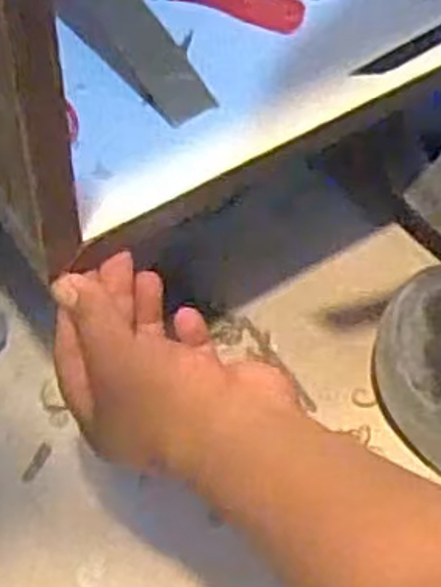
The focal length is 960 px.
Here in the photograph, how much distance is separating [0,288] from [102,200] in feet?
0.608

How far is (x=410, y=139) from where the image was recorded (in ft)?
2.185

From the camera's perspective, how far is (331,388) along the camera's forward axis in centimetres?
60.0

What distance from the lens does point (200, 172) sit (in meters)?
0.475

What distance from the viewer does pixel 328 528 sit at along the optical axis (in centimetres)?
31.1

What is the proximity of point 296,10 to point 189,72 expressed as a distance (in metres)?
0.082

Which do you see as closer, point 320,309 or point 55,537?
point 55,537

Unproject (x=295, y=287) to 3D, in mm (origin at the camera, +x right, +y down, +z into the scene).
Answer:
(50, -4, 636)

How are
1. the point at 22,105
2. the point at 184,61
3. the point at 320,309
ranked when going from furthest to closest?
the point at 320,309
the point at 184,61
the point at 22,105

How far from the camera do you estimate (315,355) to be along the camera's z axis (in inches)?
24.11

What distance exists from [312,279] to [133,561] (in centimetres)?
22.2

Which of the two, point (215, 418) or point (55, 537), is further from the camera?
point (55, 537)

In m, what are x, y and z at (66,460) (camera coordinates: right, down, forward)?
(-0.090, 0.098, 0.560)

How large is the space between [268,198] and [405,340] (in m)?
0.146

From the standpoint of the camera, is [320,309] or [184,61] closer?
[184,61]

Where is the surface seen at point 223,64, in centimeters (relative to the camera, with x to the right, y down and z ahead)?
(0.2, -12.4, 51.8)

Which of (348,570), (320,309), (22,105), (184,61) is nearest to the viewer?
(348,570)

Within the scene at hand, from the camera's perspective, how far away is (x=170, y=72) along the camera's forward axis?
49.3 cm

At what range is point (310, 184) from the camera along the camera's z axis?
668 mm

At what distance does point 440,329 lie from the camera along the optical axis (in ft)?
1.919

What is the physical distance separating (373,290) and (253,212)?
0.100 meters

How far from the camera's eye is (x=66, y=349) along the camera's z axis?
17.91 inches

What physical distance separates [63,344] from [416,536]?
0.708 feet
